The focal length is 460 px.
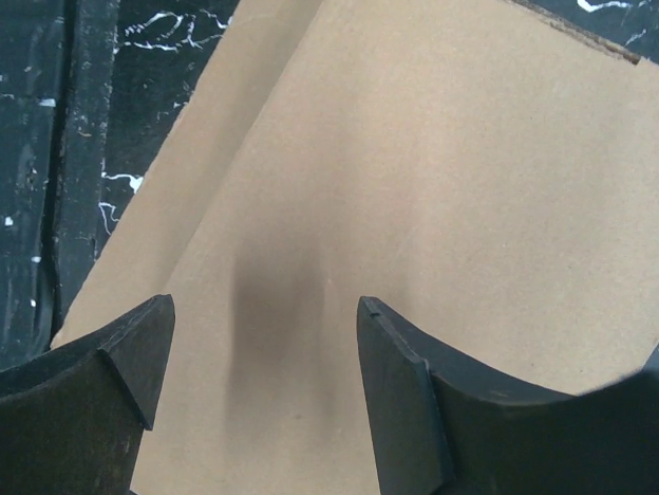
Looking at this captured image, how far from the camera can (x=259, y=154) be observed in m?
0.191

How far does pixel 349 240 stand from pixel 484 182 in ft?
0.189

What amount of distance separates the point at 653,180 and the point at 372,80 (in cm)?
11.4

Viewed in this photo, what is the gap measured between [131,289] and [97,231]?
0.042 m

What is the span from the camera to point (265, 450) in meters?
0.190

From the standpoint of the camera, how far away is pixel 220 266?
19.1 centimetres

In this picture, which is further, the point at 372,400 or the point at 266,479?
the point at 266,479

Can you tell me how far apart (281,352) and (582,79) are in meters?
0.160

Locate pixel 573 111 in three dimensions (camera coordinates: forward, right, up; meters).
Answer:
(0.186, 0.094, 0.053)

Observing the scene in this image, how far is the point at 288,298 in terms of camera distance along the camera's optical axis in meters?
0.190

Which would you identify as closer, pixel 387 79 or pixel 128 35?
pixel 387 79

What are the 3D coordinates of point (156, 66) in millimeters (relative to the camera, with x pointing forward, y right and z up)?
(260, -101, 106)

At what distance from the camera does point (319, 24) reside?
0.191 m

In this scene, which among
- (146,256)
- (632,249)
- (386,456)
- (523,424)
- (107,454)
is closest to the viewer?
(523,424)

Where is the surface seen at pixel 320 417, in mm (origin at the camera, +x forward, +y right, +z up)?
(189, -4, -70)

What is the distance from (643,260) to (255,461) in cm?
17.3

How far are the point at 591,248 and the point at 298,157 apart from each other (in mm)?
120

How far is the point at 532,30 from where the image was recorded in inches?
7.38

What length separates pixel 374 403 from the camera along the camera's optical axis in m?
0.123

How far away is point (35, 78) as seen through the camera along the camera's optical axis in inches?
10.53

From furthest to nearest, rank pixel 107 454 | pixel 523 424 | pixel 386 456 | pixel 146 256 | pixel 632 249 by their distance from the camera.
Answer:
1. pixel 146 256
2. pixel 632 249
3. pixel 386 456
4. pixel 107 454
5. pixel 523 424

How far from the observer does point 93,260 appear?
10.50 inches

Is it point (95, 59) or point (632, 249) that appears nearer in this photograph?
point (632, 249)
